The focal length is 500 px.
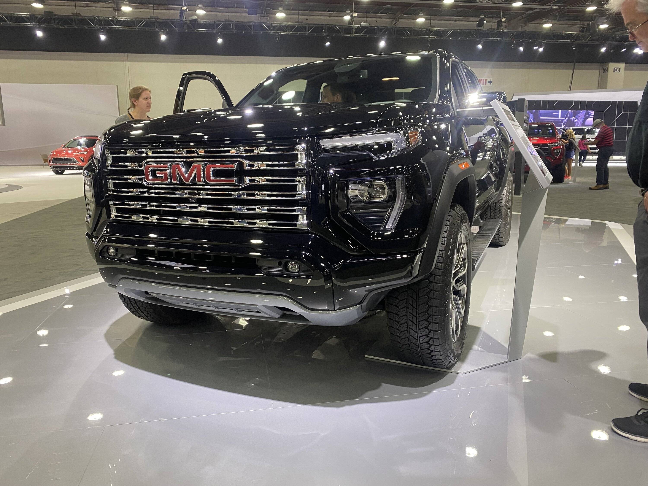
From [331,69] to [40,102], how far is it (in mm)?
18487

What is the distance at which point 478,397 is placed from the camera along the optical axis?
216 centimetres

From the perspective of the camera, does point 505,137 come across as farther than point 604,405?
Yes

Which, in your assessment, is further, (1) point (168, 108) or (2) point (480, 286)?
(1) point (168, 108)

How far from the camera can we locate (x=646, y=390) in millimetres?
2137

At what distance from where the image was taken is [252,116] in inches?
81.7

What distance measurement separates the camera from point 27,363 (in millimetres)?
2539

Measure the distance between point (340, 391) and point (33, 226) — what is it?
18.8 ft

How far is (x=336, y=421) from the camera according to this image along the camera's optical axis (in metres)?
2.00

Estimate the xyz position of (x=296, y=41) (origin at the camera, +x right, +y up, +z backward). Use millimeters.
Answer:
(-912, 6723, -16812)

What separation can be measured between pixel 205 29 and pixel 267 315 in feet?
53.1

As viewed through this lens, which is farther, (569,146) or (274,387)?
(569,146)

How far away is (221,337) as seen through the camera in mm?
2832

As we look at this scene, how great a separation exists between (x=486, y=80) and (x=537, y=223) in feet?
63.8

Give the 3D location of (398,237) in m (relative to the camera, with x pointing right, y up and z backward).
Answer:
(0.28, 0.02, -1.89)

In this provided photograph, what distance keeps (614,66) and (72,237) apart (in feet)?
74.1

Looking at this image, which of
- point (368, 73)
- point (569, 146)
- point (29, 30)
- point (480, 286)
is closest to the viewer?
point (368, 73)

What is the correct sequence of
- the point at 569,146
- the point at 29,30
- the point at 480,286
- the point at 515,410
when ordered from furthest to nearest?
the point at 29,30 > the point at 569,146 > the point at 480,286 > the point at 515,410

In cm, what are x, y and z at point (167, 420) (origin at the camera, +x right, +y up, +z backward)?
(-63, -71, -203)

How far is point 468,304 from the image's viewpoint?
254 cm

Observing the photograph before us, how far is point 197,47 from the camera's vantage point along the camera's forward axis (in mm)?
16641

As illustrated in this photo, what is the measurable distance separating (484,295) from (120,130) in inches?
100

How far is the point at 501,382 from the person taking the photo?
2283 mm
